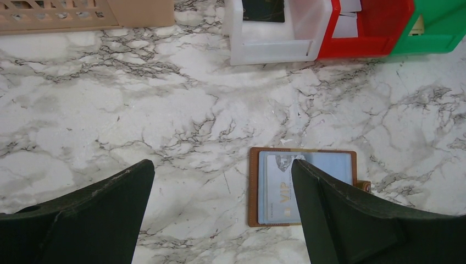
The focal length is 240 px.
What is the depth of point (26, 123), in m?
0.271
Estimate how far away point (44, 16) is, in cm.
26.4
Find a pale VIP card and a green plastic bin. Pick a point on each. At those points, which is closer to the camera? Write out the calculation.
Pale VIP card: at (282, 205), depth ~ 31.3 cm
Green plastic bin: at (444, 13), depth ~ 36.8 cm
Comparison: 31.3 < 36.8
Closer: pale VIP card
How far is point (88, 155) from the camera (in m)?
0.281
